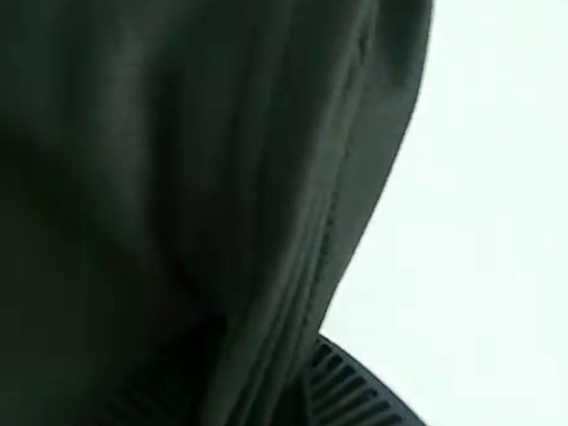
Of the two, pixel (74,288) and pixel (489,247), which is closest to the camera? Return JSON.
=> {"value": "pixel (74,288)"}
Tell me the distance from the camera to pixel (538,83). Use m. Return JSON.
=> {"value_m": 0.16}
More than 0.32 m between the camera and pixel (457,314)? Return JSON.
=> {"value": false}
How far is pixel (460,203) from where the picture was taken, in m? Return JSON.
=> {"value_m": 0.16}
So how far away from us is pixel (469,223) in this picture, in m? Return JSON.
=> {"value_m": 0.16}
What distance separates pixel (344,382) from the camera, in m? Return JSON.
=> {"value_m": 0.11}
How far would I have to move to get from pixel (469,223) to pixel (538,83) in a straight line, in m? Return JSON.
=> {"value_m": 0.04}
